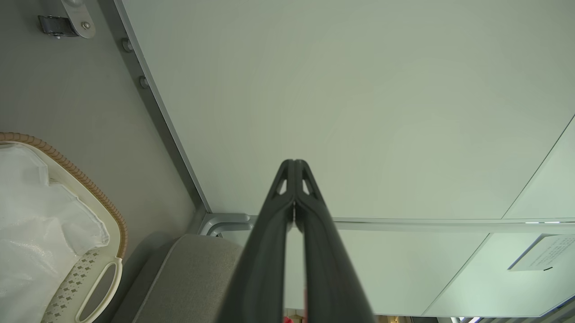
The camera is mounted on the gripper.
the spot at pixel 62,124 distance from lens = 42.6 centimeters
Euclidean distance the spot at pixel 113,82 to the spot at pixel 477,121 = 93.3 centimeters
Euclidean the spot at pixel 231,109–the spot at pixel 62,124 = 36.0 centimeters
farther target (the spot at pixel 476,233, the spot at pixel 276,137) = the spot at pixel 476,233
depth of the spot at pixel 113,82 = 54.6 centimeters
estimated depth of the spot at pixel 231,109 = 60.9 centimeters
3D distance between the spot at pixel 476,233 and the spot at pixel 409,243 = 24.6 centimeters
